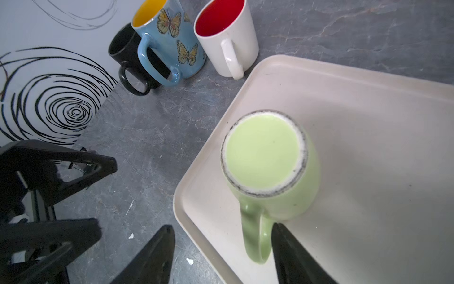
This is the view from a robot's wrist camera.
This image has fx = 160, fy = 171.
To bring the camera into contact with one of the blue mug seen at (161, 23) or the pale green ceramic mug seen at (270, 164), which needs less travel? The pale green ceramic mug.
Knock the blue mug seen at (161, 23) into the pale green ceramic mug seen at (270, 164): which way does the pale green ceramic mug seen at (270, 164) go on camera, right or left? Right.
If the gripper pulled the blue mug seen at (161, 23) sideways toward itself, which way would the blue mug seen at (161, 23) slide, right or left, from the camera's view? Right.
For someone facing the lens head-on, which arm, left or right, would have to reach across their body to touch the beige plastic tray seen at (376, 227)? Right.
